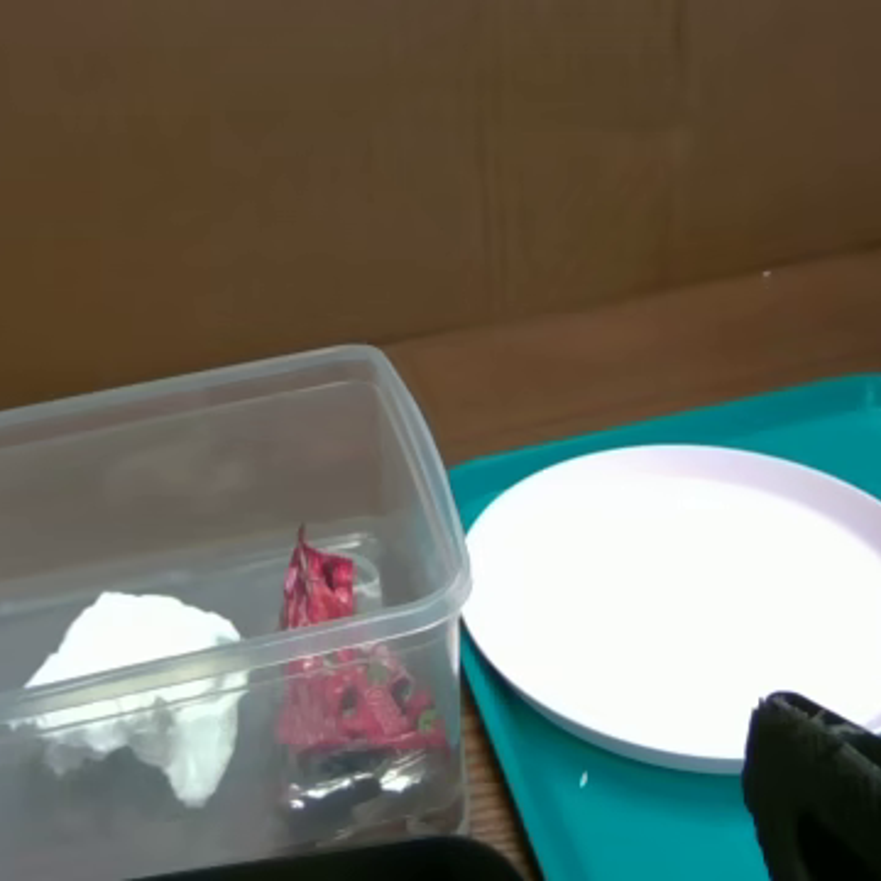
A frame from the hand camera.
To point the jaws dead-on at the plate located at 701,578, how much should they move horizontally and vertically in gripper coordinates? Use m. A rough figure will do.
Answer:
You'd move 0.14 m to the right and 0.13 m down.
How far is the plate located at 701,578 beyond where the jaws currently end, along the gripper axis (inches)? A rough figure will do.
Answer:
8 in ahead.
